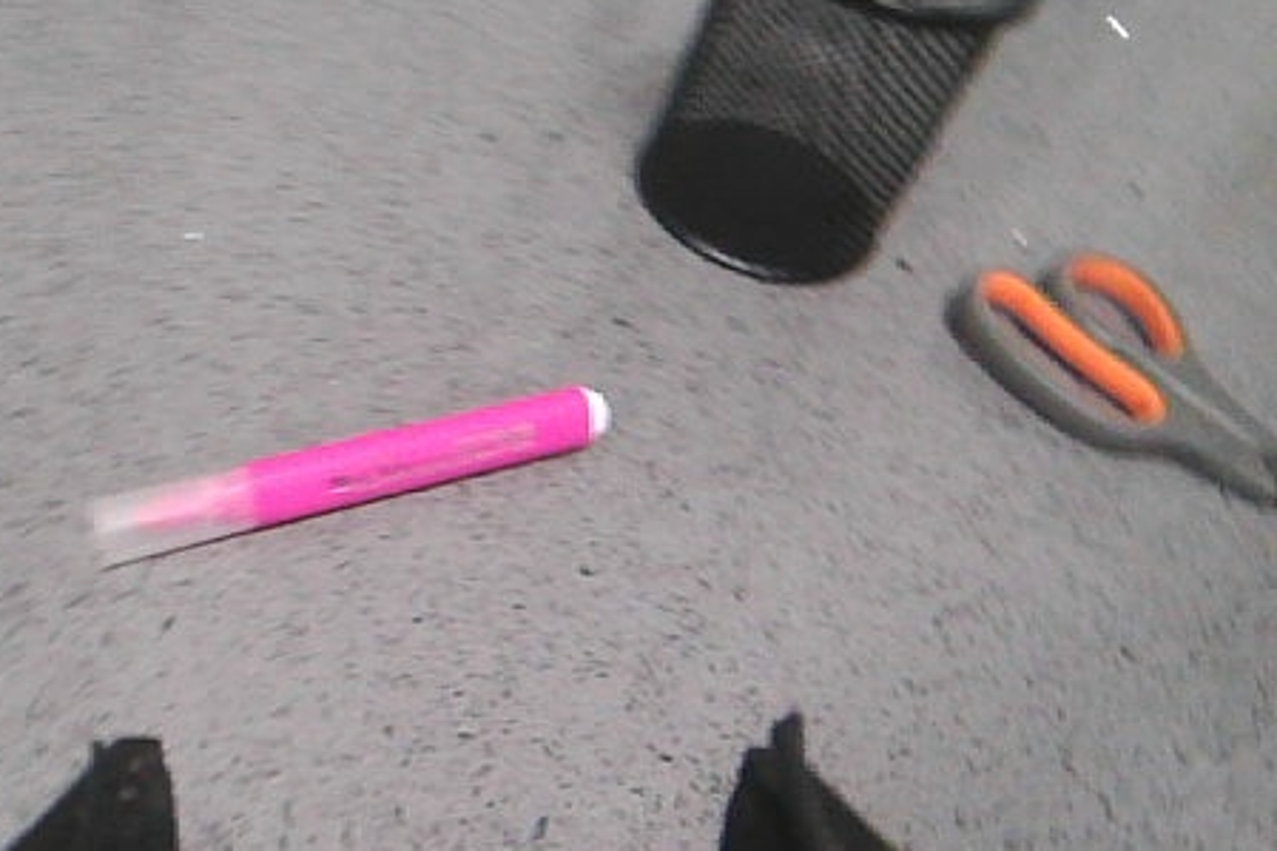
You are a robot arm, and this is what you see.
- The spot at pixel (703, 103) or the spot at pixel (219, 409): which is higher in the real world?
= spot at pixel (703, 103)
